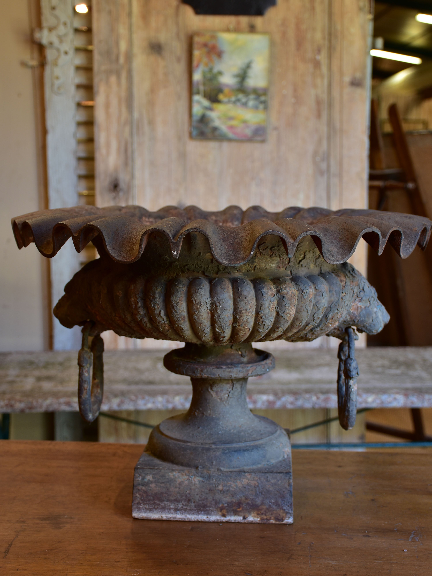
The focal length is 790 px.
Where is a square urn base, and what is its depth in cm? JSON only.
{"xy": [212, 492], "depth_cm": 93.6}
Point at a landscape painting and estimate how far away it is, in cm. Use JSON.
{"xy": [230, 85], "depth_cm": 176.6}
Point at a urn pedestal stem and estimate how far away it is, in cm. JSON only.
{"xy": [217, 447], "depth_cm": 95.2}
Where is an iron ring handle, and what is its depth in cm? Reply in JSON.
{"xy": [347, 380], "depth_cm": 96.8}
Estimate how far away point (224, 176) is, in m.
1.796
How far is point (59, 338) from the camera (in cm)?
181.9
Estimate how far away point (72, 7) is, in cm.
173.7
